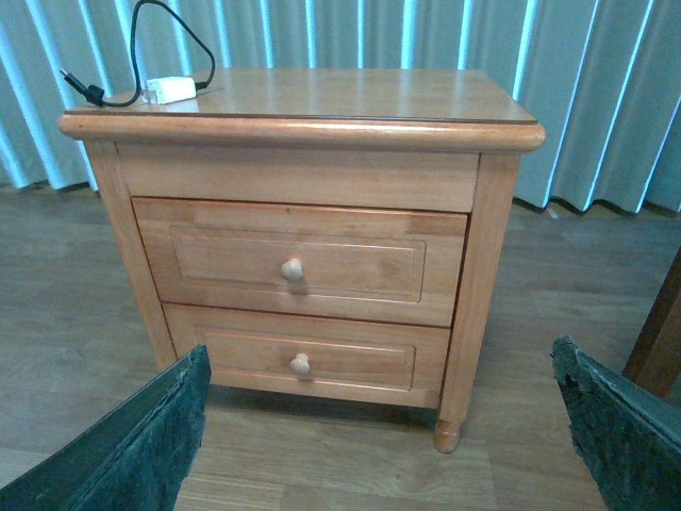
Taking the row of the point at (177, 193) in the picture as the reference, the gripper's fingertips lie below it.
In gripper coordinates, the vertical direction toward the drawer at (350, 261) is down.
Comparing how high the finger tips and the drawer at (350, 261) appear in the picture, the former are lower.
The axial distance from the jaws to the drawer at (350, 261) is 33.4 cm.
